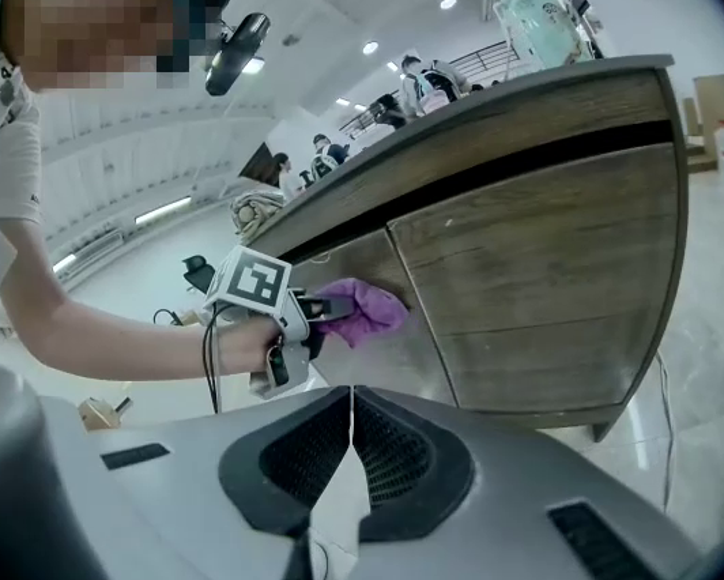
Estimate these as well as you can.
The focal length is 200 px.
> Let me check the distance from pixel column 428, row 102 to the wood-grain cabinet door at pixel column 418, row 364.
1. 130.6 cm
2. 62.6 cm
2
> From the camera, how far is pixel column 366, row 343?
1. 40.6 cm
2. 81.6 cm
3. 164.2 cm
1
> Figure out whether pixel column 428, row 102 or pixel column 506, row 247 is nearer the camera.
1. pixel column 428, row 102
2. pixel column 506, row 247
2
